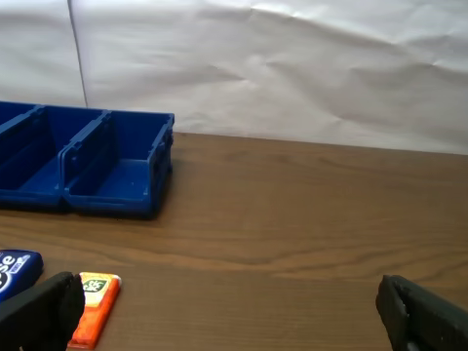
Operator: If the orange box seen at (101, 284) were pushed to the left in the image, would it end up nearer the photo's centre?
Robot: no
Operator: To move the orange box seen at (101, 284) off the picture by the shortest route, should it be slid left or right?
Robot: left
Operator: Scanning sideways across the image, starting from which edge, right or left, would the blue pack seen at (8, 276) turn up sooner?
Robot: left
